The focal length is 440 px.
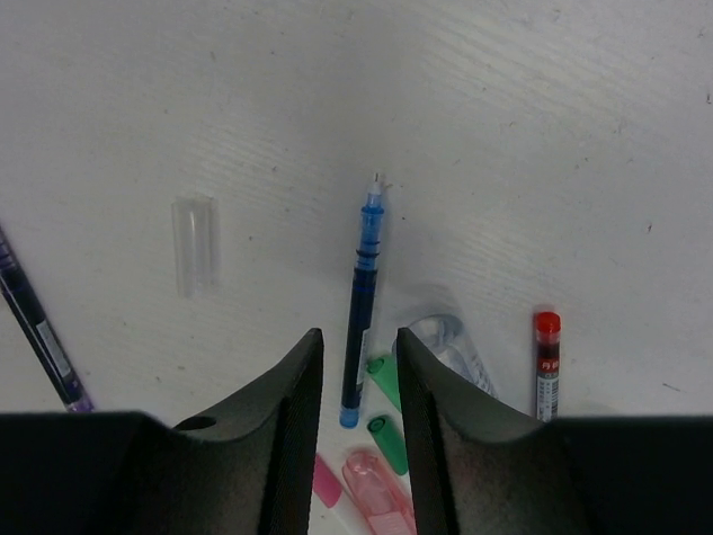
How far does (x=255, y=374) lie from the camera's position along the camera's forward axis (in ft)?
0.70

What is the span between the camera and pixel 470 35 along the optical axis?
146 mm

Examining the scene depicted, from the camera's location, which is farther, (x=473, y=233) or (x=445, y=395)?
(x=473, y=233)

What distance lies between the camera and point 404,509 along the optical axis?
0.23 m

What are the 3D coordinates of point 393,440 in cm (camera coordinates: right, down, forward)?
(1.8, 8.6, 21.8)

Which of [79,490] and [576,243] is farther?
[576,243]

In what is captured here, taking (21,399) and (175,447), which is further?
(21,399)

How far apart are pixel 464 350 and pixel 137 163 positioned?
153 millimetres

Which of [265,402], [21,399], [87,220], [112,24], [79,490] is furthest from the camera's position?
[21,399]

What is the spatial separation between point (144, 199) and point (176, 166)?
0.83 inches

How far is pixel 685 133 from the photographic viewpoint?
0.15m

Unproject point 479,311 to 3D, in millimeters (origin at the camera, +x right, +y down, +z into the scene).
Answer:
(53, 19, 189)

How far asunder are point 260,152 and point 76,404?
6.49 inches

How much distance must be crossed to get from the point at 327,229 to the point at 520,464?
0.478 feet

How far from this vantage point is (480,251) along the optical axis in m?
0.18

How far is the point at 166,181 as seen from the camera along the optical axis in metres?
0.18

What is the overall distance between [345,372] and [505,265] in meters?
0.09

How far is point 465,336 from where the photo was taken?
0.625ft

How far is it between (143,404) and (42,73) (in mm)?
156

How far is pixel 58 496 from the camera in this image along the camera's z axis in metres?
0.03

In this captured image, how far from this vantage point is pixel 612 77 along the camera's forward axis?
14.7 centimetres

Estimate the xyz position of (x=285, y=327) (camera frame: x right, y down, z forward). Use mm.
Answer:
(-32, 27, 200)

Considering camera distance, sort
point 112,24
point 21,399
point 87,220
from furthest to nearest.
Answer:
point 21,399, point 87,220, point 112,24
